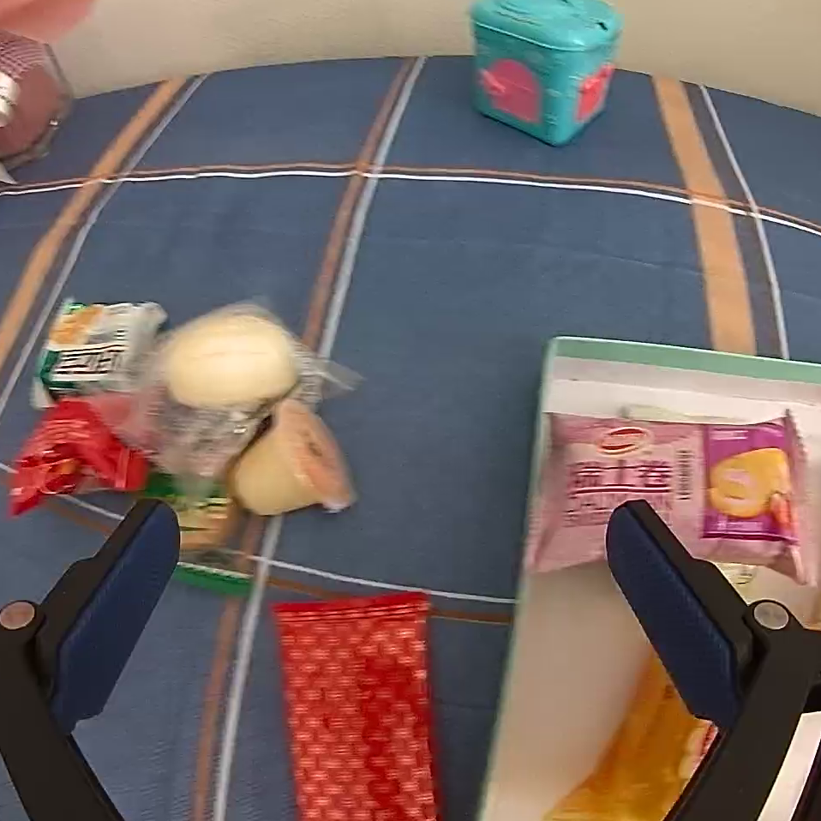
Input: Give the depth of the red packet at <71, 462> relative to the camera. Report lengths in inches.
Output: 7.9
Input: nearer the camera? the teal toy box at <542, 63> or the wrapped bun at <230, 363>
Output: wrapped bun
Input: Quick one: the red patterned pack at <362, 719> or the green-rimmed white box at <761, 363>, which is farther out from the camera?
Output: green-rimmed white box
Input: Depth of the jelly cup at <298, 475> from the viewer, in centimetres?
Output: 18.3
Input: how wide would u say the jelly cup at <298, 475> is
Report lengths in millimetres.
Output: 43
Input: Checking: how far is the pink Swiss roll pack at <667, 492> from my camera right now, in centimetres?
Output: 14.4
